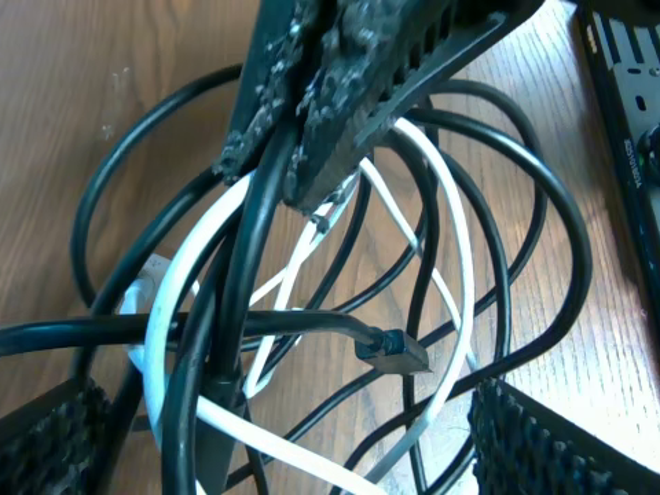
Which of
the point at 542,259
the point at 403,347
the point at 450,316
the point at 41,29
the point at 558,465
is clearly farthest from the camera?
the point at 41,29

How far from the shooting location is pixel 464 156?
1.261ft

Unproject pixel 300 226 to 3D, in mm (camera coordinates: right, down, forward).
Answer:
(-24, -16, 345)

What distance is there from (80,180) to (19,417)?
0.33m

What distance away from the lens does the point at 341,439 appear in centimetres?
28.4

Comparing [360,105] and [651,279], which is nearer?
[360,105]

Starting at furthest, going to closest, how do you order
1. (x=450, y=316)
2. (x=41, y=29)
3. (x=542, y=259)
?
(x=41, y=29)
(x=542, y=259)
(x=450, y=316)

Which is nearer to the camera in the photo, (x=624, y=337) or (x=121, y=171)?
(x=624, y=337)

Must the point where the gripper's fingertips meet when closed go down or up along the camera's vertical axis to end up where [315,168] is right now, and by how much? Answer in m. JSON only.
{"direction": "up", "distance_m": 0.047}

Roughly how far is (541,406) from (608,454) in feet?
0.05

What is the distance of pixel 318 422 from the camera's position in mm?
287

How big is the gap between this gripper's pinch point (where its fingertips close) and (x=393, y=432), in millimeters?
215

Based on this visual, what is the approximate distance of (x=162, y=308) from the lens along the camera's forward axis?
69mm

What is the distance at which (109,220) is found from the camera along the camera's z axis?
1.100ft

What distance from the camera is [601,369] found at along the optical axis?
12.48 inches

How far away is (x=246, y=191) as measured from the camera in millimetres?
74

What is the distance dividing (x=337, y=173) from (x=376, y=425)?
9.62 inches

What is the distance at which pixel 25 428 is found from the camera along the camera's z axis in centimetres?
6.6

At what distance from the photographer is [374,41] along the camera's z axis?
0.219 ft

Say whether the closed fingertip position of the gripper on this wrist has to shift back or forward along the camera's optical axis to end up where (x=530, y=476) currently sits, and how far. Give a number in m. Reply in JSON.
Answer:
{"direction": "back", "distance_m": 0.017}

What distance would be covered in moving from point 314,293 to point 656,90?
0.33 meters

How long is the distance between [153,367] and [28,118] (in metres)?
0.41

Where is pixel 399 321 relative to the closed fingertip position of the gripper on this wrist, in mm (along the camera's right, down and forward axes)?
(58, 18, 225)

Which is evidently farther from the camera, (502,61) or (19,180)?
(502,61)

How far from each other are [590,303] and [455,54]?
12.05 inches

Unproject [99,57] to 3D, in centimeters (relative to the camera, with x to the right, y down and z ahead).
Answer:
(-22.0, -18.2, 40.5)

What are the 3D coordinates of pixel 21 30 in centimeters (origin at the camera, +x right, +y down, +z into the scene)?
(-30.6, -21.6, 41.4)
